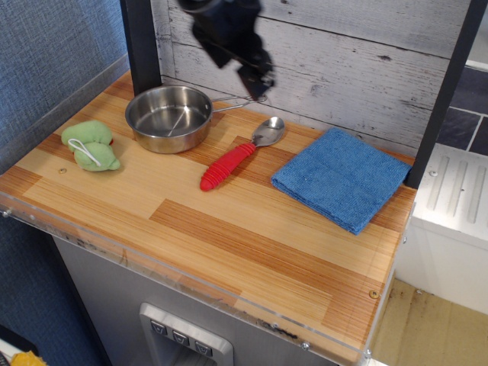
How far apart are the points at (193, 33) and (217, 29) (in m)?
0.059
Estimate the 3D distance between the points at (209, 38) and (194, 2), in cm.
4.6
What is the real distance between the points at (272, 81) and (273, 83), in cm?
0.4
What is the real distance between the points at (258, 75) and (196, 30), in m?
0.077
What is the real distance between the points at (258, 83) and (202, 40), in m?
0.063
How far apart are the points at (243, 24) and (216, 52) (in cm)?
6.6
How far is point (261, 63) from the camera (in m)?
0.361
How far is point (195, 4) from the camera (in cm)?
33.3
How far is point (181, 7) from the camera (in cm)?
33.6
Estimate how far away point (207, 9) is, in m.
0.331
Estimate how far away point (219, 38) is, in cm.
36.4
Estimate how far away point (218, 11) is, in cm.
34.4
